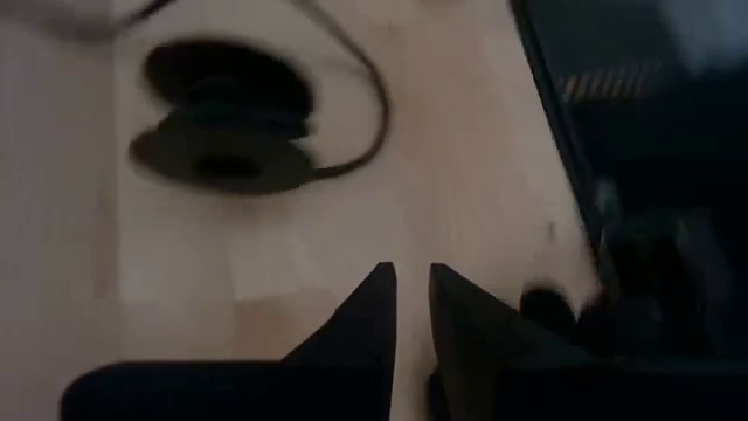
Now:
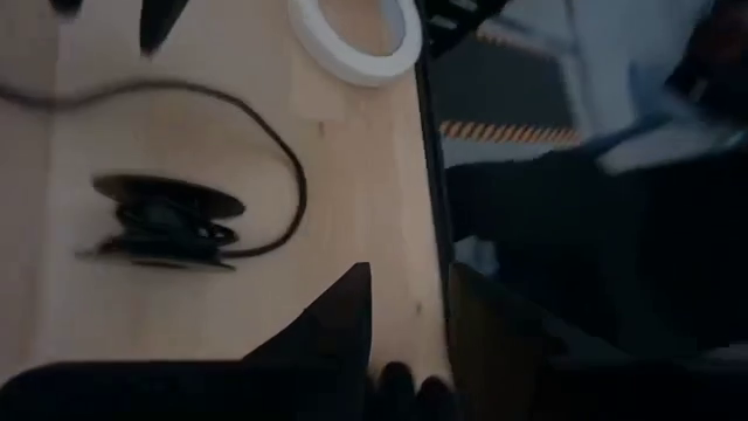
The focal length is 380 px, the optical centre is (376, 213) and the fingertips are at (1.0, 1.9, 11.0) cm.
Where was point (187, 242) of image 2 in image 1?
[247, 114]
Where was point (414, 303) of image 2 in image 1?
[546, 224]
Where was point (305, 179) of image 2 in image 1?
[386, 84]
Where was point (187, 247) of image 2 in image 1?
[247, 118]
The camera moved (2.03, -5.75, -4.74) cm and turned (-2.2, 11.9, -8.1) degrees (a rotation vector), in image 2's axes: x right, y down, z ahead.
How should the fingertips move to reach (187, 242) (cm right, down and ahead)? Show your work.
In image 1: (247, 114)
Lens distortion: small
With the camera's turn undone = (247, 114) rotated by (2.2, -11.9, 8.1) degrees = (168, 63)
Parallax in y = 63 - 242 = -179 px
Pixels from centre = 63 - 213 = -150 px
Depth = (focal length * move down - pixels from centre * move ahead) / parallax = (380 * (-5.75) - (-150) * (-4.74)) / (-179) = (-2185 - 711) / (-179) = -2896 / (-179) = 16.2 cm
Right of the camera = (x - centre x) * depth / focal length = (187 - 376) * 16.2 / 380 = -8.1 cm
Down from the camera = (y - centre y) * depth / focal length = (242 - 213) * 16.2 / 380 = 1.2 cm
Offset = (right, down, depth) - fingertips = (-8.1, 1.2, 16.2) - (1.0, 1.9, 11.0) = (-9.1, -0.7, 5.2) cm
Between the fingers? no
